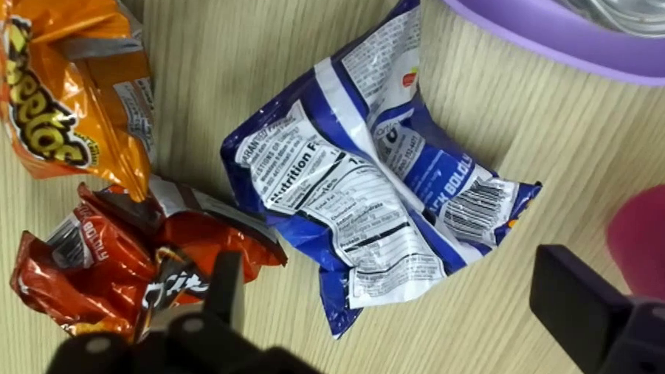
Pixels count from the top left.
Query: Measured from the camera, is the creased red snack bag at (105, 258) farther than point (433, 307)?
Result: no
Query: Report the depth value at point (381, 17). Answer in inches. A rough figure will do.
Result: Around 10 inches.
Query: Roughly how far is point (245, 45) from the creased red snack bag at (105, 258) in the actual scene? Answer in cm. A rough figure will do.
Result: They're about 13 centimetres apart.
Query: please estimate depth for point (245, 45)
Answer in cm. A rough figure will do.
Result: Somewhere near 26 centimetres.
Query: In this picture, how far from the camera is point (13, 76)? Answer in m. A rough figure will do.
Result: Estimated at 0.20 metres.
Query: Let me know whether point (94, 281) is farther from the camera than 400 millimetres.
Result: no
